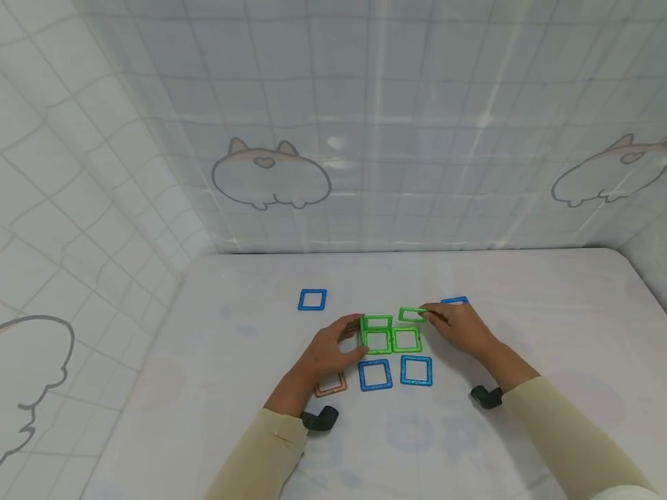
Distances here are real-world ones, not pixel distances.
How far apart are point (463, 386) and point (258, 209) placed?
1.701ft

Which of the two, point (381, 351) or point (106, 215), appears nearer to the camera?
point (106, 215)

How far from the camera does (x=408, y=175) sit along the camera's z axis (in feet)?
1.806

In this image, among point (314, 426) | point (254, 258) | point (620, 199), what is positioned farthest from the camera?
point (254, 258)

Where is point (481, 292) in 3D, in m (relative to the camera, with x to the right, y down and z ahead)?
(0.310, 0.097, 0.648)

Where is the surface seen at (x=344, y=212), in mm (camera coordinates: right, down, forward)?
(22, -83, 649)

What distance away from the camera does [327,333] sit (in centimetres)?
57.1

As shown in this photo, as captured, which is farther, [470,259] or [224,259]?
[224,259]

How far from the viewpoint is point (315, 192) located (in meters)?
0.603

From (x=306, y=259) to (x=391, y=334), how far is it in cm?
28.2

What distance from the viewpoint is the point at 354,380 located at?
22.22 inches

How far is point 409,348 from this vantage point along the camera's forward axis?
0.589m

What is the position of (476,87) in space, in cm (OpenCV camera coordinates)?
(19.1, -24.0, 41.5)

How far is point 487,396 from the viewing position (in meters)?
0.499

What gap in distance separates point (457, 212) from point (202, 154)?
474 mm

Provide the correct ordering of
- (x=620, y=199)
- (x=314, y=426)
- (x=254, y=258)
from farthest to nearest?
1. (x=254, y=258)
2. (x=620, y=199)
3. (x=314, y=426)

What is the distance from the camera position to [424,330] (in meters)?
0.604

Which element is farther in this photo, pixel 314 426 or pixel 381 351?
pixel 381 351

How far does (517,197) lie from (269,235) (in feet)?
1.696

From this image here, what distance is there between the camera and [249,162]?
55.3 centimetres

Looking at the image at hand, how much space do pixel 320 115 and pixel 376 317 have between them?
390 millimetres

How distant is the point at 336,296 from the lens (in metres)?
0.688

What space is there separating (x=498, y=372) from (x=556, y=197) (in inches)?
14.89
